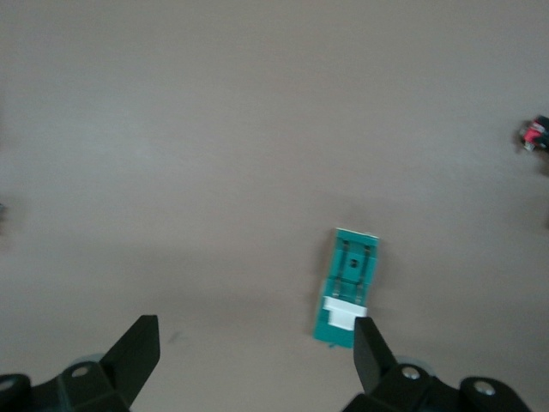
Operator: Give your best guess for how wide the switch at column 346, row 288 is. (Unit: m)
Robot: 0.046 m
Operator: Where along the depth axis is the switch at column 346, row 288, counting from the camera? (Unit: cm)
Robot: 33.5 cm
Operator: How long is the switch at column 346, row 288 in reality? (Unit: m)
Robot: 0.121 m
